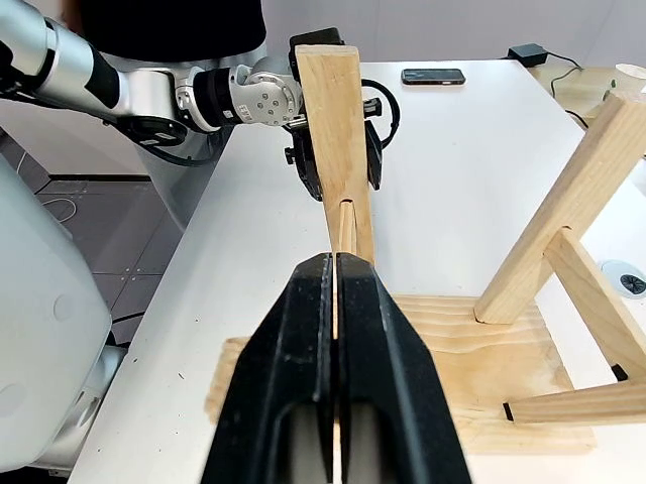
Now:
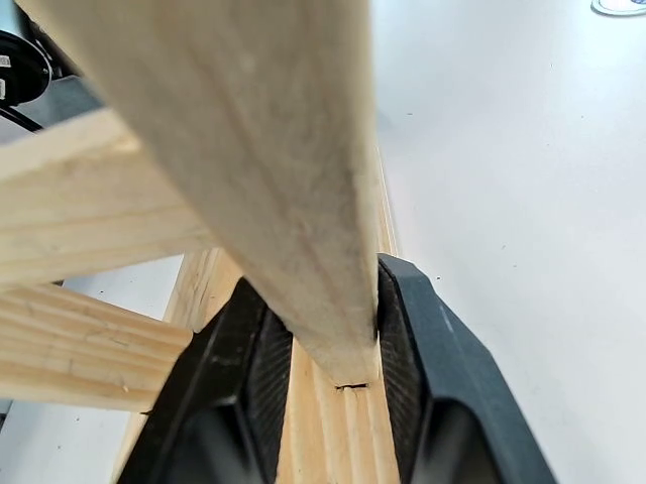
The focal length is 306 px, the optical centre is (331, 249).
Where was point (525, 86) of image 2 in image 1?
[538, 300]
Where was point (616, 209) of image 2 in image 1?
[562, 424]
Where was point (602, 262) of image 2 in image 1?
[544, 455]
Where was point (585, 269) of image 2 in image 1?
[535, 456]
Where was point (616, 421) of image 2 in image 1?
out of view
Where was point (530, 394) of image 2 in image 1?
out of view
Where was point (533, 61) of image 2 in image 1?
[549, 281]
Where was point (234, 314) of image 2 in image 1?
on the gripper
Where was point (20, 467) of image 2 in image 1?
[115, 451]
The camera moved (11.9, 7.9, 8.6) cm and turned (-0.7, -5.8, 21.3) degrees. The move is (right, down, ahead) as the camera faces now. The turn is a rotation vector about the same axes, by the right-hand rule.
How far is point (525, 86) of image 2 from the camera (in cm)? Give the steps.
Same point in image 1: (538, 300)
Lens distortion: small
With the camera's turn undone = (538, 300) rotated by (0.7, 5.8, -21.3) degrees = (590, 209)
Disparity in y = 209 - 86 = 123 px
Pixels from centre = 209 - 249 = -40 px
Depth = (focal length * move down - pixels from centre * move ahead) / disparity = (306 * 7.9 - (-40) * 8.6) / 123 = (2417.4 - (-344)) / 123 = 2761.4 / 123 = 22.5 cm
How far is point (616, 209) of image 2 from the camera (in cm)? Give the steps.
Same point in image 1: (562, 424)
Lens distortion: small
With the camera's turn undone = (562, 424) rotated by (0.7, 5.8, -21.3) degrees = (667, 326)
Disparity in y = 326 - 209 = 117 px
Pixels from centre = 326 - 249 = 77 px
Depth = (focal length * move down - pixels from centre * move ahead) / disparity = (306 * 7.9 - 77 * 8.6) / 117 = (2417.4 - 662.2) / 117 = 1755.2 / 117 = 15.0 cm
